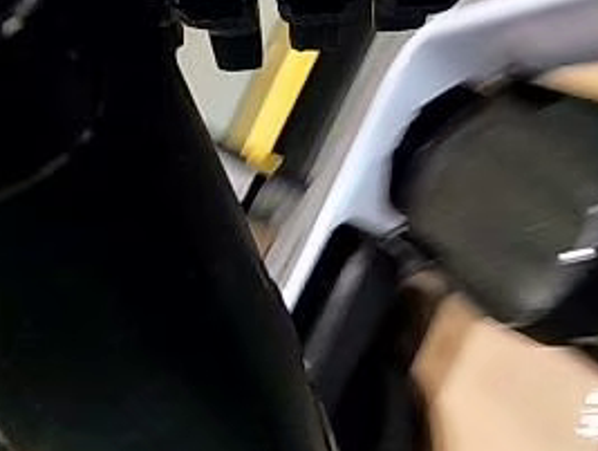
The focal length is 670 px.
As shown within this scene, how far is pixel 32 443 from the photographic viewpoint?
7.4cm

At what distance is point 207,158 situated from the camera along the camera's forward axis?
0.237 ft

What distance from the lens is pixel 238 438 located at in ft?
0.255

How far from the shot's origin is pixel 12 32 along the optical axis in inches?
2.11

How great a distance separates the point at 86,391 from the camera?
0.228 ft

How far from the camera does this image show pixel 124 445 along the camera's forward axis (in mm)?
74

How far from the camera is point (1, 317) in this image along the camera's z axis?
2.52 inches

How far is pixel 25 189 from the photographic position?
0.058m
